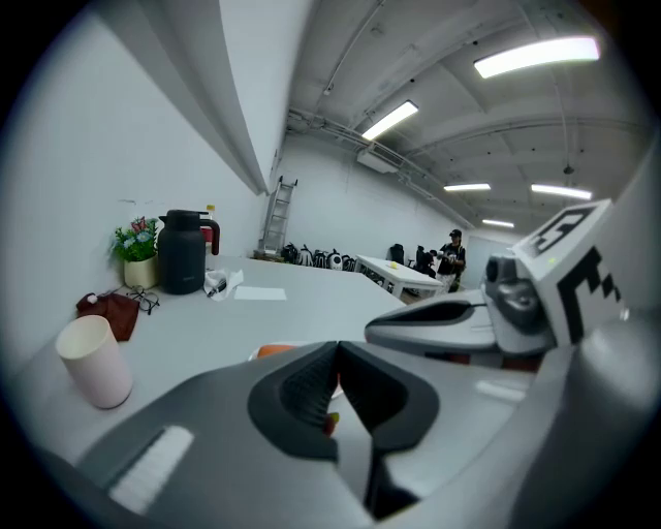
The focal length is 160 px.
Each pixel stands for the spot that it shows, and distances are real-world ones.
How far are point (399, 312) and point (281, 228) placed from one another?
3.516 metres

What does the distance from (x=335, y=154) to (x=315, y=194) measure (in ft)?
3.833

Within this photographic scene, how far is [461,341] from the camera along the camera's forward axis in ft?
0.222

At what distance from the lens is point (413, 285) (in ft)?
3.771

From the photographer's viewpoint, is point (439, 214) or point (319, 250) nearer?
point (319, 250)

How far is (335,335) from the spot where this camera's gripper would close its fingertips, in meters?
0.264

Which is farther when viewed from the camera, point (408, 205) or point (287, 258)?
point (408, 205)

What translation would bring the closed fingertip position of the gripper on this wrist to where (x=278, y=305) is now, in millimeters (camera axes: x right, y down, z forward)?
(-159, 61, 307)

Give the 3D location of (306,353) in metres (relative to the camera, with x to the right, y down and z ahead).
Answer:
(-0.015, 0.053, 0.085)

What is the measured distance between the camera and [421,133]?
7.791ft

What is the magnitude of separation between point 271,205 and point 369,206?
95.98 inches

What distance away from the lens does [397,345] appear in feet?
0.323

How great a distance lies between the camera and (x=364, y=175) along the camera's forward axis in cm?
368.4

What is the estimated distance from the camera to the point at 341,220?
375.3 cm

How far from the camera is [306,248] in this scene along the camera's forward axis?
11.064 feet

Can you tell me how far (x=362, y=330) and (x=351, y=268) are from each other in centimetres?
330.7

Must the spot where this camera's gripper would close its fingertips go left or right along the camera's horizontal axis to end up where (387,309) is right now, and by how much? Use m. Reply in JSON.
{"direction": "right", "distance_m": 0.196}

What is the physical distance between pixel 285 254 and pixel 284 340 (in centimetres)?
276.3

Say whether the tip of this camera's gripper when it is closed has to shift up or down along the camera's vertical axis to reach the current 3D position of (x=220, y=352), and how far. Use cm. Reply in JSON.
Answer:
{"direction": "down", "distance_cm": 9.9}

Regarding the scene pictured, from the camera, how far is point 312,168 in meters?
3.265

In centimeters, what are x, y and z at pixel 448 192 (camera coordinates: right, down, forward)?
(398.3, -247.1, 432.7)

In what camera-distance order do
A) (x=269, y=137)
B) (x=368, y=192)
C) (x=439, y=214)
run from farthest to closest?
(x=439, y=214) → (x=368, y=192) → (x=269, y=137)

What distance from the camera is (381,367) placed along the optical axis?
0.222ft

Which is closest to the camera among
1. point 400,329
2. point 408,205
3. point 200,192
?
point 400,329

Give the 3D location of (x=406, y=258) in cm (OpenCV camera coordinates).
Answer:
(235.9, -19.0, 468.4)

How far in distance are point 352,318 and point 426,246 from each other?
18.032 ft

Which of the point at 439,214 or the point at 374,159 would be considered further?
the point at 439,214
